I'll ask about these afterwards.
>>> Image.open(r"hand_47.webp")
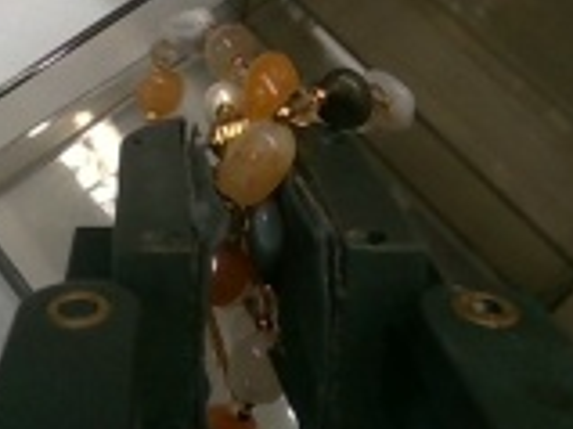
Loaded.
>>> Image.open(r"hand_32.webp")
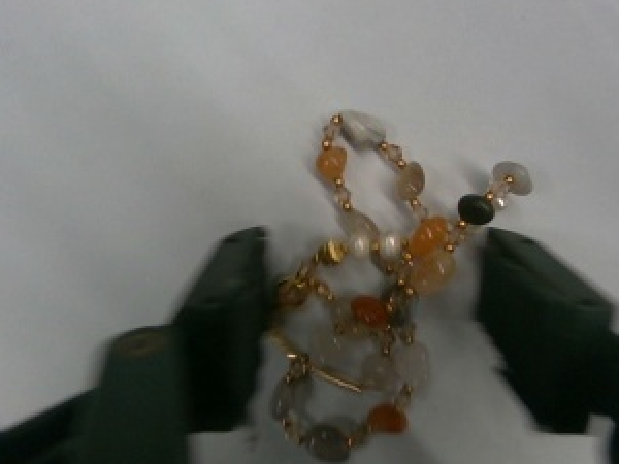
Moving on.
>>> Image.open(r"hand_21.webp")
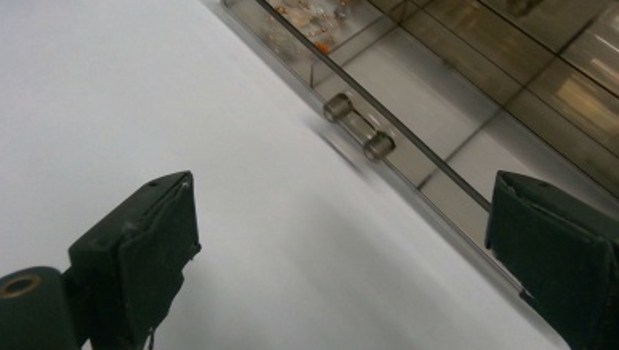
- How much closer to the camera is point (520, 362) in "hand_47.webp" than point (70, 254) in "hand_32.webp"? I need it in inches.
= 1.8
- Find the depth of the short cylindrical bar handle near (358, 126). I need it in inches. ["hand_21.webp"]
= 5.9
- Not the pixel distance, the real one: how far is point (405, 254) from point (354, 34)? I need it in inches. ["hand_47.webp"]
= 3.0
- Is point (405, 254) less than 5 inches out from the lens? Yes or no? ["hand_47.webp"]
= Yes.
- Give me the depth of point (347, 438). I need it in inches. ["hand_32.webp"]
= 4.1
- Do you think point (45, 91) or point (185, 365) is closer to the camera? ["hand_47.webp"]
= point (185, 365)
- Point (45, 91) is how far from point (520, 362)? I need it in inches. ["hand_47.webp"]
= 3.4
